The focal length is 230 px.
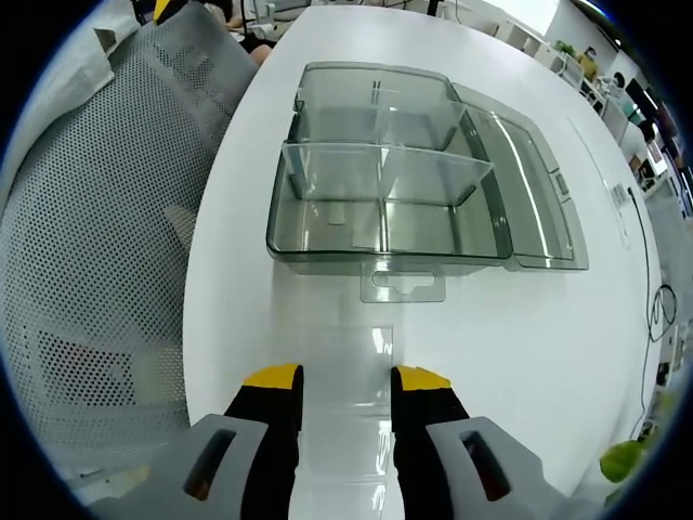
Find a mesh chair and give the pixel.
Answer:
[96,249]

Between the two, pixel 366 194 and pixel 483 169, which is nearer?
pixel 483 169

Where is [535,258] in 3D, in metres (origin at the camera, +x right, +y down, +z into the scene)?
(0.118, -0.004, 0.108)

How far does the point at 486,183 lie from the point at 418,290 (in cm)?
8.1

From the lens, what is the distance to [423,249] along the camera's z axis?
0.14 meters

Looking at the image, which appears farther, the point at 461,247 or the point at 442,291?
the point at 461,247

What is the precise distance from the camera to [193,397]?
0.11 meters

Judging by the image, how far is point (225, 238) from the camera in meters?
0.14

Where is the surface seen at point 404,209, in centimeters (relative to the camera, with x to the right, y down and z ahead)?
(3.8, -3.7, 14.7)

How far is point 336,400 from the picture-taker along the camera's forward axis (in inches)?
4.64

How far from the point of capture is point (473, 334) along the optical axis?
0.13m

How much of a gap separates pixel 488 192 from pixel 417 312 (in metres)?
0.08

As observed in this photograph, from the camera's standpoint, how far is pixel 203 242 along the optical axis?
0.461 ft

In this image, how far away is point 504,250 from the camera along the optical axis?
97mm

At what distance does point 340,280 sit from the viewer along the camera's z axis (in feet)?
0.45

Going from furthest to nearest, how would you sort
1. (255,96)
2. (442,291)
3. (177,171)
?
1. (255,96)
2. (177,171)
3. (442,291)

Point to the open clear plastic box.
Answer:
(383,195)

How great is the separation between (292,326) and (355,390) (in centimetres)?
5.3

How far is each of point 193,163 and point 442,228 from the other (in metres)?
0.22
